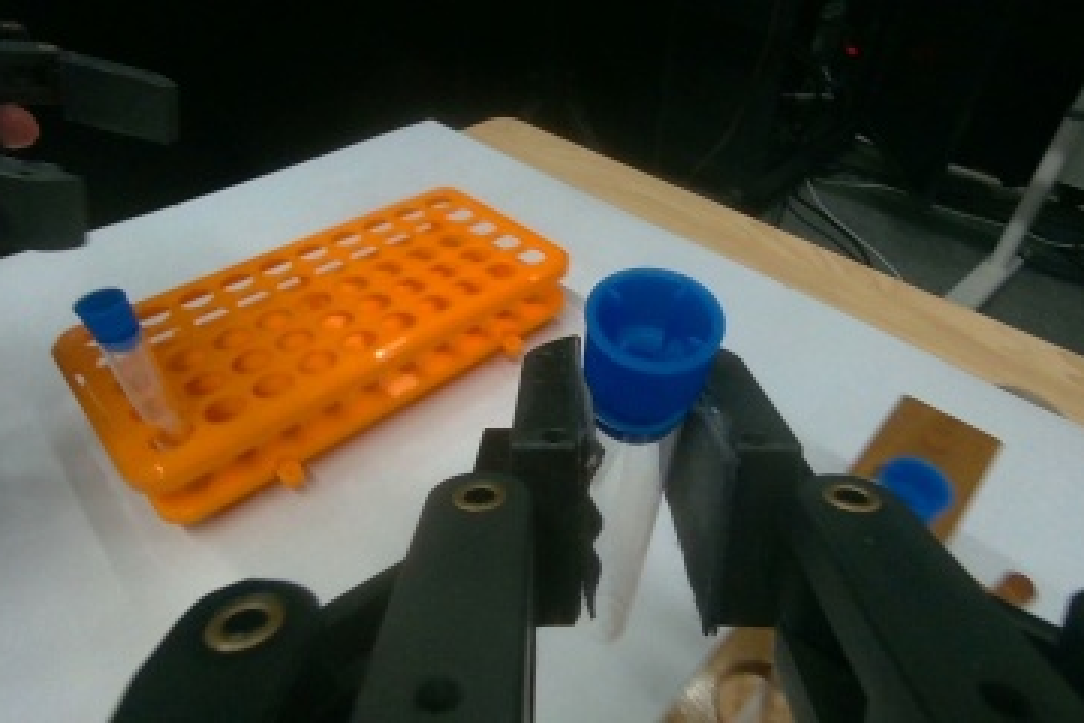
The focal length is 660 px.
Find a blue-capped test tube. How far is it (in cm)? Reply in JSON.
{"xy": [103, 308], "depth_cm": 22.1}
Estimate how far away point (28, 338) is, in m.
0.389
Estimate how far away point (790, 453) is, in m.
0.072
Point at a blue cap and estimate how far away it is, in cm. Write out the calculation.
Pixel: (654, 314)
Edge pixels: (585, 353), (715, 353)
Apparent span = 715 - 585 = 130 px
Physical span ≈ 1.3 cm
Distance = focal length · physical span / apparent span = 660 · 1.3 / 130 = 6.6 cm
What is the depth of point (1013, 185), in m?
1.910
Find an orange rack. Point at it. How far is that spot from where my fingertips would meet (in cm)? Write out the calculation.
Where the fingertips would meet: pixel (613, 398), depth ≈ 11.2 cm
Orange rack: pixel (299, 341), depth ≈ 32.2 cm
Ahead = object depth - fingertip depth = 32.2 - 11.2 = 21.0 cm
Right of the fingertips ≈ -13.8 cm
Down from the fingertips ≈ -1.6 cm
Total distance = √(ahead² + right² + down²) = √(21.0² + (-13.8)² + (-1.6)²) = 25.2 cm
